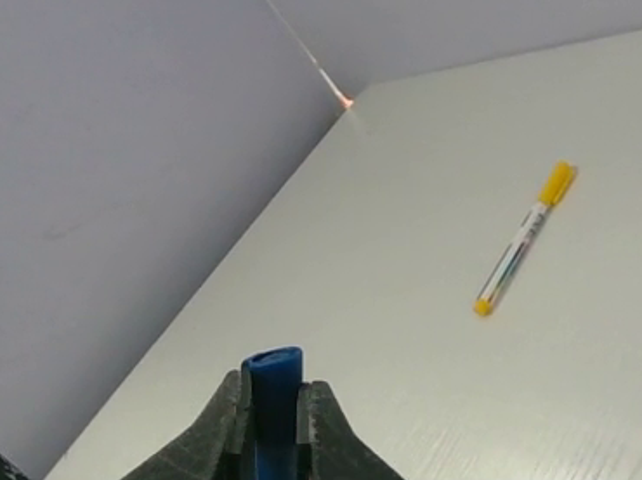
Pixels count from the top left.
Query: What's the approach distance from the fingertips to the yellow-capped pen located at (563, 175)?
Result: Approximately 31.1cm.
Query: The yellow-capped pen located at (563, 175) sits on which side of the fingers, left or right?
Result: Right.
